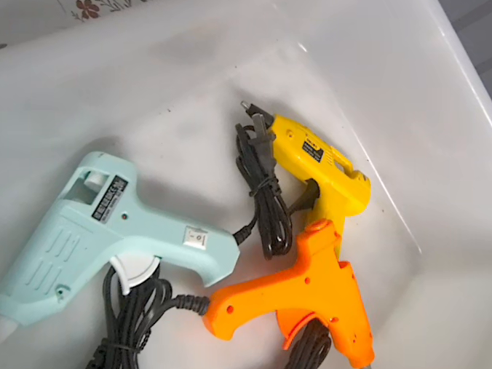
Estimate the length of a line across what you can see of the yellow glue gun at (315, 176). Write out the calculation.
True size ≈ 9.8 cm
Edge pixels: (270, 129), (352, 215)
Apparent size = sqrt((352 - 270)^2 + (215 - 129)^2) = 119 px
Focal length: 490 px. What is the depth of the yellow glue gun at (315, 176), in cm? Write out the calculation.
Distance from the camera = focal length * true size / apparent size = 490 * 9.8 / 119 = 40.4 cm
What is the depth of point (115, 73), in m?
0.237
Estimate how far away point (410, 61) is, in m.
0.397
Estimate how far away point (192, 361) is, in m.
0.316
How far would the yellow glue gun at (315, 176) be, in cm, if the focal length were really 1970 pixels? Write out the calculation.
Distance from the camera = focal length * true size / apparent size = 1970 * 9.8 / 119 = 162.2 cm
